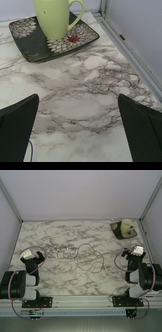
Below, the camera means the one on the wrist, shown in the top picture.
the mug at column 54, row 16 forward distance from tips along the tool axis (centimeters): 21.7
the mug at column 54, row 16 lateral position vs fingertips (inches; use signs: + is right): -2.1
